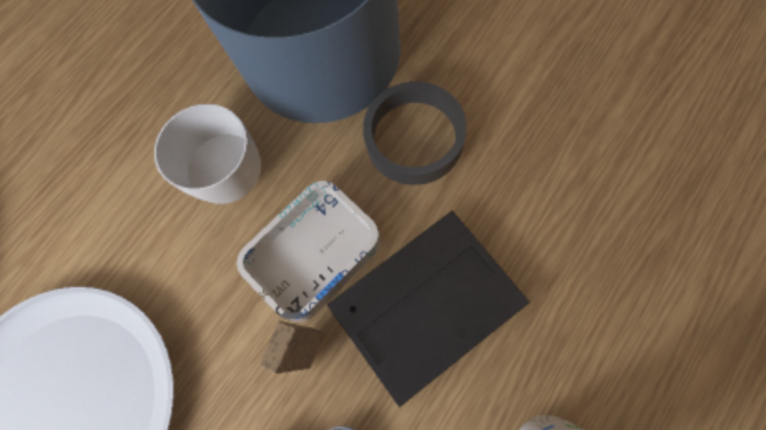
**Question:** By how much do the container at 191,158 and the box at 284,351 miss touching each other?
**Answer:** 131 mm

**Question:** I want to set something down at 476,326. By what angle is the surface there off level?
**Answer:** 0 deg

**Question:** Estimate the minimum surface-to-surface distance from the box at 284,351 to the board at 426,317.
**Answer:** 16 mm

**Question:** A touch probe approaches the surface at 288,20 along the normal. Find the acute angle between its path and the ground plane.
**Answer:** 90 deg

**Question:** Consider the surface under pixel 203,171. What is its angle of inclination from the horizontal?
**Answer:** 0 deg

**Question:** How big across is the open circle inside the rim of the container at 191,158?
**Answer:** 75 mm

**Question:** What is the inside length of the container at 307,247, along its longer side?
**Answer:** 97 mm

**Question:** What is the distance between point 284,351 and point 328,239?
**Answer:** 127 mm

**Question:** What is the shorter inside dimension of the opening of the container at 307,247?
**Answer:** 68 mm

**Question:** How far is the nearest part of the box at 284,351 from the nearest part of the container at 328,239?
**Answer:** 7 mm

